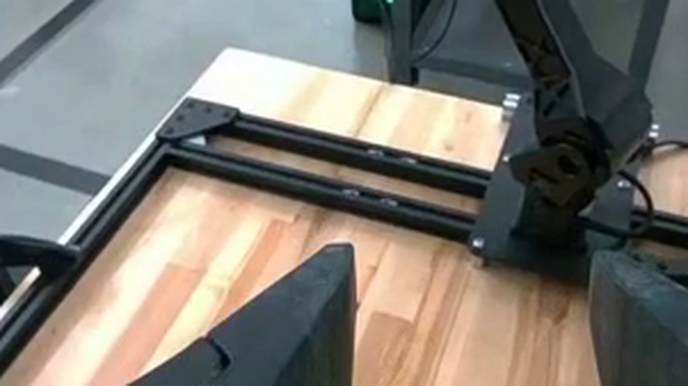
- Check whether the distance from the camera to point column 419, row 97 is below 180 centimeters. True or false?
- true
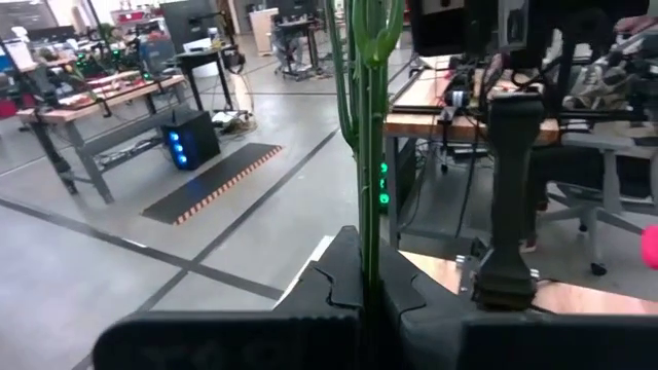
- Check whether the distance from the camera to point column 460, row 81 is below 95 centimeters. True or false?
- false
